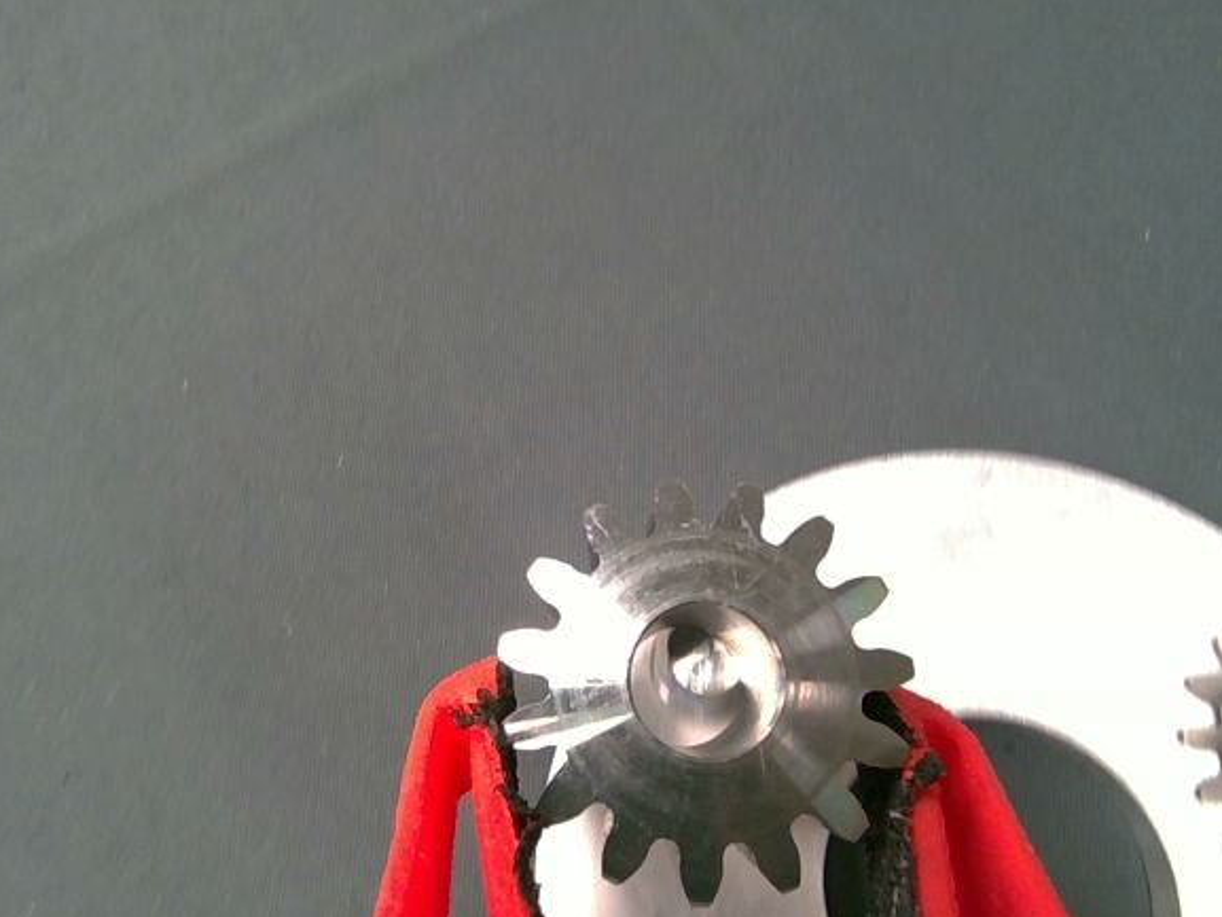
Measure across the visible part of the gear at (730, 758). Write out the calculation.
True size ≈ 3.6 cm
Edges: (648, 530), (777, 888)
Apparent size = √((777 - 648)² + (888 - 530)²) = 381 px
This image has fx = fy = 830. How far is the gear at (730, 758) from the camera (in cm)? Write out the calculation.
Distance = focal length × true size / apparent size = 830 × 3.6 / 381 = 7.8 cm
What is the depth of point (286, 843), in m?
0.130
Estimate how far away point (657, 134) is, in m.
0.171
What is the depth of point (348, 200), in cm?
17.0
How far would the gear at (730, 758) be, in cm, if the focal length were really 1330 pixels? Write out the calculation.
Distance = focal length × true size / apparent size = 1330 × 3.6 / 381 = 12.6 cm
